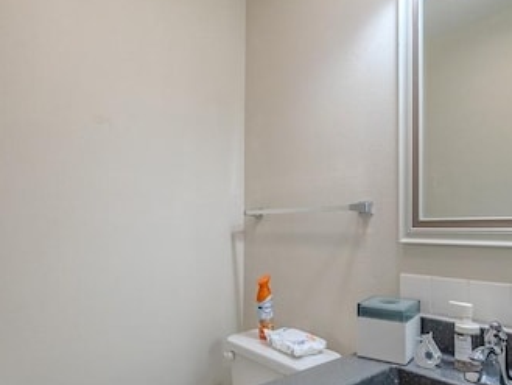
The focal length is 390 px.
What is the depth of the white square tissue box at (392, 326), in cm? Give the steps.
Opposite edges: (388, 296), (388, 362)
Actual size ≈ 18.2 cm
Size in the image = 362 - 296 = 66 px
Distance from the camera = focal length × actual size / size in the image = 390 × 18.2 / 66 = 107.5 cm
